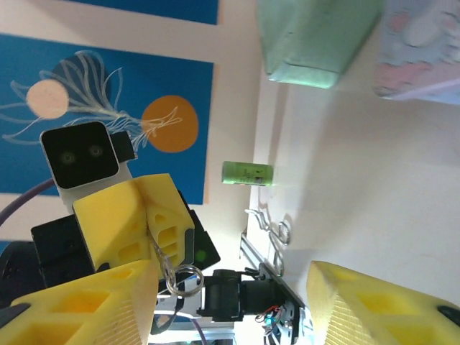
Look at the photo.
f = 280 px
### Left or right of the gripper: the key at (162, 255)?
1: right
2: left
2: left

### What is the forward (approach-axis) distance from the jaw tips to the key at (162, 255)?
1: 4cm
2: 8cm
1: 4cm

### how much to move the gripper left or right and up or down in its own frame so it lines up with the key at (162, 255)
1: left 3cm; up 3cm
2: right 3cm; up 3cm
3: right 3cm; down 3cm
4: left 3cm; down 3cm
4: left 3cm; down 3cm

